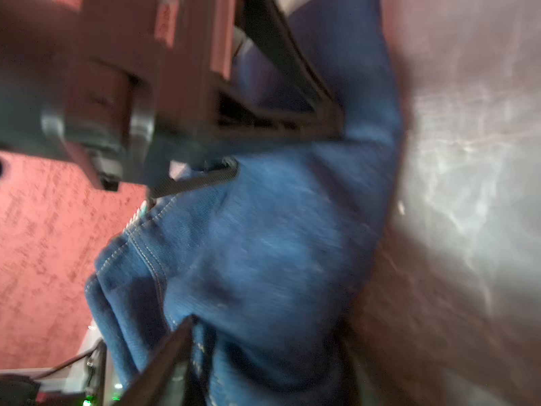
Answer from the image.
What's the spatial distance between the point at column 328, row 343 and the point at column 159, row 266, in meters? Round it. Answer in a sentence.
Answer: The segment joining the point at column 328, row 343 and the point at column 159, row 266 has a length of 0.12 metres.
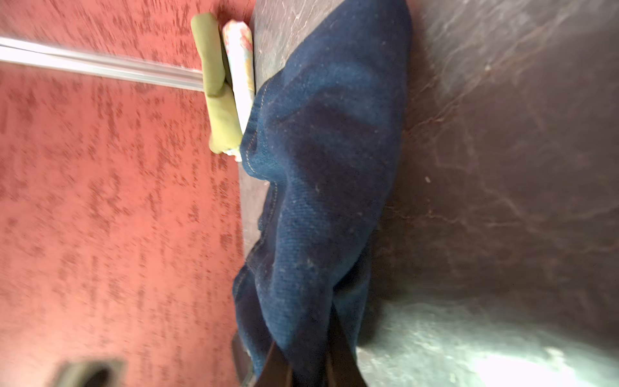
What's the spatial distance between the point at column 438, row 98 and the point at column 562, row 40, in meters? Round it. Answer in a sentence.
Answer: The segment joining the point at column 438, row 98 and the point at column 562, row 40 has a length of 0.04 metres.
